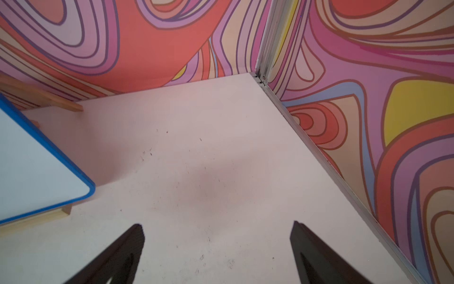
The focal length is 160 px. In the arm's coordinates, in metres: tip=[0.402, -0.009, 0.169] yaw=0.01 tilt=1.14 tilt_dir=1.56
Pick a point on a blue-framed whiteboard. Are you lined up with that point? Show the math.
Blue-framed whiteboard: at (43, 182)
Where the gripper would land if lowered vertically: (215, 258)
Gap right in the image: about -0.192 m
Gap up in the image: about 0.053 m
Image right, in the arm's axes = (cos(yaw), sin(yaw)) = (cos(0.01), sin(0.01)) = (1.000, 0.010)
Image up, in the arm's axes = (-sin(yaw), cos(yaw)) = (-0.010, 1.000)
Move = gap right * image right + gap up * image up = -0.192 * (1.000, 0.010) + 0.053 * (-0.010, 1.000) = (-0.193, 0.051) m
New position = tip + move = (0.402, -0.009) + (-0.193, 0.051) = (0.209, 0.042) m
Length of the move = sqrt((-0.193)^2 + 0.051^2) = 0.200 m
Lined up (within 0.02 m)? 0.200 >= 0.02, so no
